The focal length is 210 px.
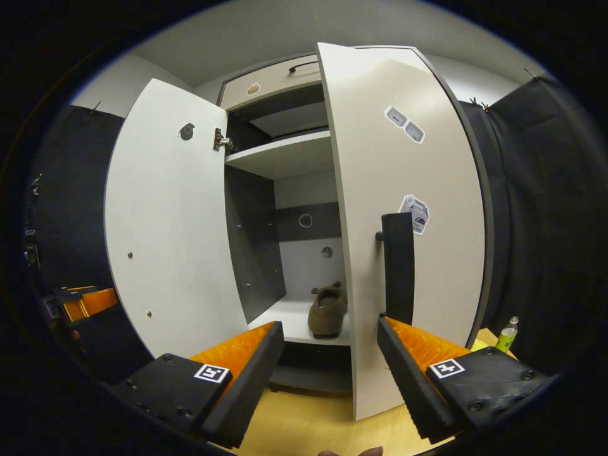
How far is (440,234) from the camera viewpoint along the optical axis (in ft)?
0.72

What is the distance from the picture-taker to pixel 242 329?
39.0 cm

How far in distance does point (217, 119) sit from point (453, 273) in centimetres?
55.4

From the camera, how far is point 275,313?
501mm

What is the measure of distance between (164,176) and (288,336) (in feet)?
1.35

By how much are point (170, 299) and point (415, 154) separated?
0.42m

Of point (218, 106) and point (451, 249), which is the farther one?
point (218, 106)

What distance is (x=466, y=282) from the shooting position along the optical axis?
0.741ft

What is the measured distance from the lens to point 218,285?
0.36m

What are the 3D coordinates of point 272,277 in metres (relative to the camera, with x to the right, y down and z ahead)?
(-0.099, 0.172, 0.603)

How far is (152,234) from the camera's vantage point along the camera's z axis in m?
0.23

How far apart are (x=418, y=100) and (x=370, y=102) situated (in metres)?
0.10

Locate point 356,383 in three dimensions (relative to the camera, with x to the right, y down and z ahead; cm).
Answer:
(6.9, 25.5, 20.3)

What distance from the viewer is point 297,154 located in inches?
17.25

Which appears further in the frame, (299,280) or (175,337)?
(299,280)

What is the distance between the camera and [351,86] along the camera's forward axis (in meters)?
0.20
